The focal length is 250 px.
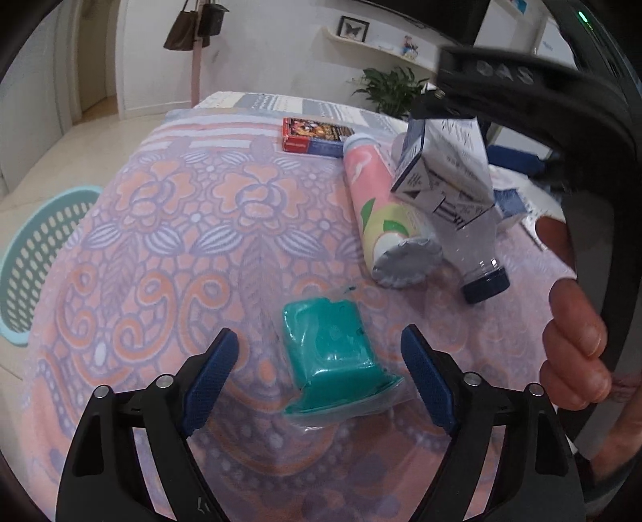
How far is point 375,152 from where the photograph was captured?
0.648 feet

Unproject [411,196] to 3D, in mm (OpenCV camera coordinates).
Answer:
(55, -42, 139)

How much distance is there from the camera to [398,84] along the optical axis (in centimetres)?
110.5

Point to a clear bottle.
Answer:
(480,257)

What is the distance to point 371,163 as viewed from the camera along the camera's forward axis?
18.6 centimetres

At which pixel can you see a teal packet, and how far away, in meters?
(327, 345), 0.102 meters

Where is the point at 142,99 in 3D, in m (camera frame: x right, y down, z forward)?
(-1.251, -1.160, 1.077)

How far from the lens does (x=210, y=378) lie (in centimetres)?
8.0

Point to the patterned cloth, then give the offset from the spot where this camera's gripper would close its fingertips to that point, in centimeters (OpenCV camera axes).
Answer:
(193,225), offset (-9.3, -6.4, 3.0)

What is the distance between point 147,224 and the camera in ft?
0.494

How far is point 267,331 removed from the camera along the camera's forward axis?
0.128m

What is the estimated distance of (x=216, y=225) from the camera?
0.542 feet

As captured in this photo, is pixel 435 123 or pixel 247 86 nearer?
pixel 435 123

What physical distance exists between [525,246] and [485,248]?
0.207 metres

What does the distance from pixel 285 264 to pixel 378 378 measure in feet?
0.297

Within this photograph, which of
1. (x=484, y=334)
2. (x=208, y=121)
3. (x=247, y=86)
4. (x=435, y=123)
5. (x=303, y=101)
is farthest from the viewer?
(x=247, y=86)

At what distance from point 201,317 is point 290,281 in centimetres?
5.8

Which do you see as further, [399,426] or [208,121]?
[208,121]

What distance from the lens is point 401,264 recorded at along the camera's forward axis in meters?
0.145

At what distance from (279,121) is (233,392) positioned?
1.051ft
